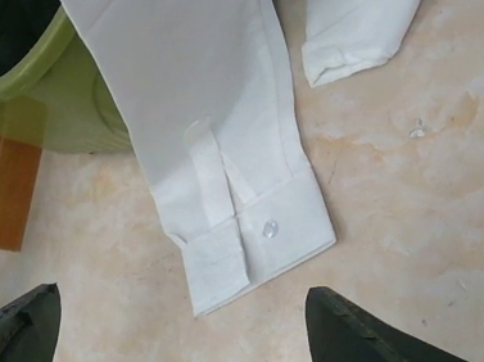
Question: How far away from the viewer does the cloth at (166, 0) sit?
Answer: Roughly 281 mm

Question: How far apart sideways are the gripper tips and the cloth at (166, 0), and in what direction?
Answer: Left 12 mm

